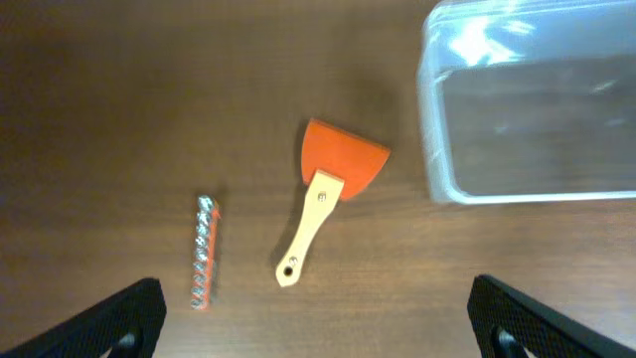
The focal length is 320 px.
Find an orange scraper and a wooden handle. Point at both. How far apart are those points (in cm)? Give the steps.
Orange scraper: pixel (343, 159), depth: about 36.3 cm
Wooden handle: pixel (321, 198), depth: about 35.6 cm
Difference in the image plane: about 5.0 cm
Depth difference = 36.3 - 35.6 = 0.7 cm
Straight-line distance = sqrt(difference in the image plane^2 + depth difference^2) = sqrt(5.0^2 + 0.7^2) = 5.0 cm
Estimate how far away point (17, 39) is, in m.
0.464
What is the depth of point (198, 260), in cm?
35.6
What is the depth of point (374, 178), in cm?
36.8
